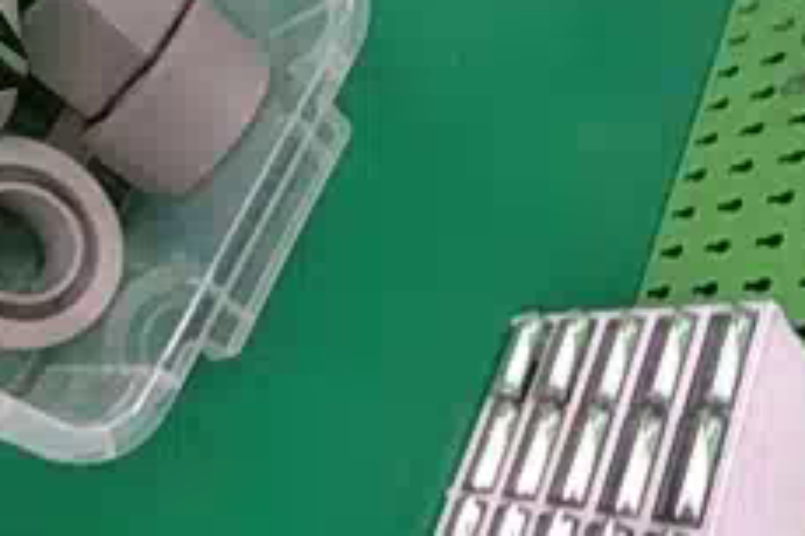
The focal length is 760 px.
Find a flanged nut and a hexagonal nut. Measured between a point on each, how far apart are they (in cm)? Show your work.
Flanged nut: pixel (5, 173), depth ~ 34.9 cm
Hexagonal nut: pixel (103, 15), depth ~ 33.8 cm
Difference in the image plane ~ 8.4 cm
Depth difference = 34.9 - 33.8 = 1.1 cm
Distance = sqrt(difference in the image plane**2 + depth difference**2) = sqrt(8.4**2 + 1.1**2) = 8.5 cm
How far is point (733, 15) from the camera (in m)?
0.90
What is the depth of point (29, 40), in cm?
34.5
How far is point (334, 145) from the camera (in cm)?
36.8
